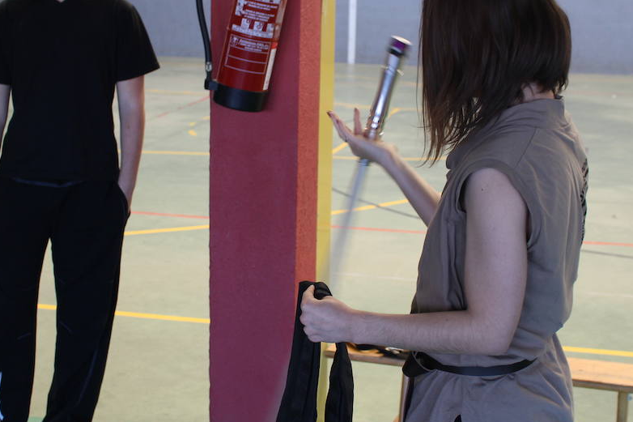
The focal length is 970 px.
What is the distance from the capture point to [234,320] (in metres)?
3.20

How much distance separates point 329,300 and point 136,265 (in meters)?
4.40

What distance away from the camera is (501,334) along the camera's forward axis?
1528 mm

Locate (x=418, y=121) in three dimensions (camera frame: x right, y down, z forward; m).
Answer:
(1.18, -1.04, 11.31)

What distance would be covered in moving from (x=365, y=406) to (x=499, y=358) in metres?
2.47

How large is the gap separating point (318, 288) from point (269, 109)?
1342 mm

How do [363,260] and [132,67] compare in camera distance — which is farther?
[363,260]

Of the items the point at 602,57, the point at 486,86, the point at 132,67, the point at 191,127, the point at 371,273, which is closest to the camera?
the point at 486,86

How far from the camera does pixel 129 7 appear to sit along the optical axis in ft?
10.5

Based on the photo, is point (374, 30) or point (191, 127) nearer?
point (191, 127)

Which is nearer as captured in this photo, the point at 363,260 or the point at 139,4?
the point at 363,260

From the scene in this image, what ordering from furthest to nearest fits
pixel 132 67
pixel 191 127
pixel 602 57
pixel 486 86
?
1. pixel 602 57
2. pixel 191 127
3. pixel 132 67
4. pixel 486 86

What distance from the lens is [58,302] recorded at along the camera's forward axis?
10.8 feet

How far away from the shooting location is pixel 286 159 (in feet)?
9.96

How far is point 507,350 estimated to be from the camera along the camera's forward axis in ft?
5.15

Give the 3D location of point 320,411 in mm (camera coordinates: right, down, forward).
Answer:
(13, 720, 3514)

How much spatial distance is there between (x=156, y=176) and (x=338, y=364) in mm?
6801

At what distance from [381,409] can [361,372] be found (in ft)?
1.48

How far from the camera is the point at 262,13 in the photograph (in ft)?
9.19

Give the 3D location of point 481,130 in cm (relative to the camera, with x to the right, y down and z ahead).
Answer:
(27, -13, 161)

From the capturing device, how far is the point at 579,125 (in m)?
11.4

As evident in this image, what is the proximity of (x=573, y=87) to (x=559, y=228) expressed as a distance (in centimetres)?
1346

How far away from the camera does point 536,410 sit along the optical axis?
164 centimetres
